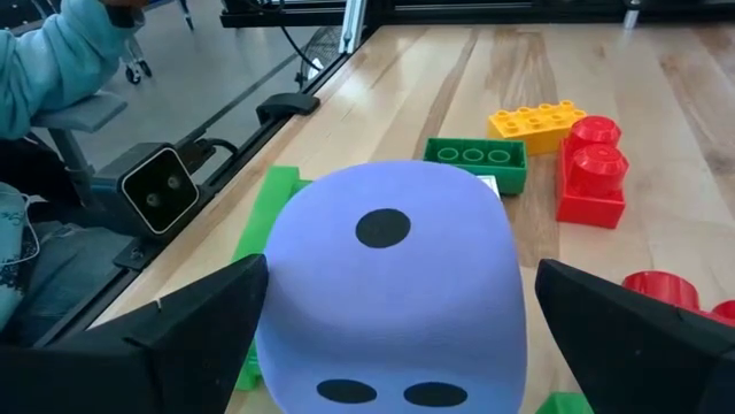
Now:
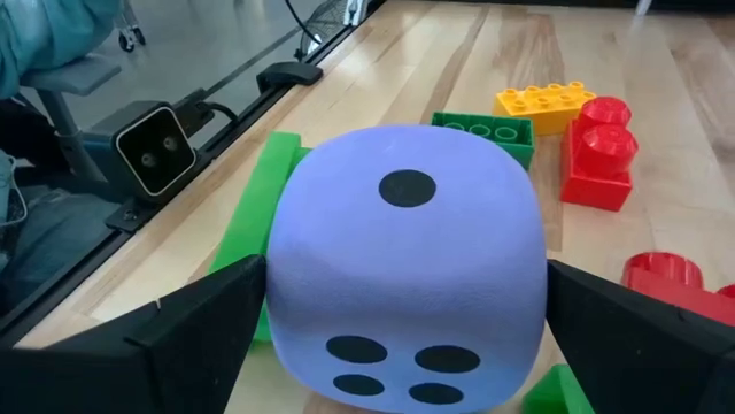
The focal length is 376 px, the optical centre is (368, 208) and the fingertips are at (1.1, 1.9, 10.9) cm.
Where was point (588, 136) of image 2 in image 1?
[579, 156]
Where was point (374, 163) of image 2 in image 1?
[353, 204]
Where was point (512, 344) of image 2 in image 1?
[497, 376]
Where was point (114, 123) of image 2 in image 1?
[119, 167]
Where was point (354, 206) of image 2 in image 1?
[332, 249]
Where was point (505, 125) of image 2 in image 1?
[498, 148]
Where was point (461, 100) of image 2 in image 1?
[455, 123]
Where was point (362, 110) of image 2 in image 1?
[359, 138]
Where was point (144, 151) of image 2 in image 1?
[148, 191]
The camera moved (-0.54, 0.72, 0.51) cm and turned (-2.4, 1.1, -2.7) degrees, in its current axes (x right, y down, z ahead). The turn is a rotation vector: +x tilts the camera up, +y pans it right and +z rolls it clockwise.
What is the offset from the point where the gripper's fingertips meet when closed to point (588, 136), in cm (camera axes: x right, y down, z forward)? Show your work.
Match in image 1: (579, 156)
Lens distortion: small
Without the rotation = (579, 156) rotated by (2.4, -1.1, 2.7) degrees = (573, 150)
Parallax in x = 573 − 588 = -15 px
Pixels from centre = 573 − 368 = 205 px
Depth = (focal length × move right − pixels from centre × move ahead) / parallax = (376 × (-0.54) − 205 × 0.51) / (-15) = (-203.04 − 104.55) / (-15) = -307.59 / (-15) = 20.5 cm
Right of the camera = (x − centre x) × depth / focal length = (588 − 368) × 20.5 / 376 = 12.0 cm
Down from the camera = (y − centre y) × depth / focal length = (136 − 208) × 20.5 / 376 = -3.9 cm
From the fingertips = (right, down, depth) − fingertips = (12.0, -3.9, 20.5) − (1.1, 1.9, 10.9) = (10.9, -5.8, 9.6) cm
If I closed now, would that point be between the fingertips? no
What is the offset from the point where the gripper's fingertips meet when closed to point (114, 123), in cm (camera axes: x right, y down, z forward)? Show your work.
Match in image 1: (119, 167)
Lens distortion: small
Without the rotation = (119, 167) rotated by (2.4, -1.1, 2.7) degrees = (110, 138)
Parallax in y = 138 − 123 = 15 px
Pixels from centre = 138 − 208 = -70 px
Depth = (focal length × move down − pixels from centre × move ahead) / parallax = (376 × 0.72 − (-70) × 0.51) / 15 = (270.72 − (-35.7)) / 15 = 306.42 / 15 = 20.4 cm
Right of the camera ≈ -13.9 cm
Down from the camera ≈ -4.7 cm
From the fingertips = (right, down, depth) − fingertips = (-13.9, -4.7, 20.4) − (1.1, 1.9, 10.9) = (-15.0, -6.6, 9.5) cm
If I closed now, would that point be between the fingertips? no
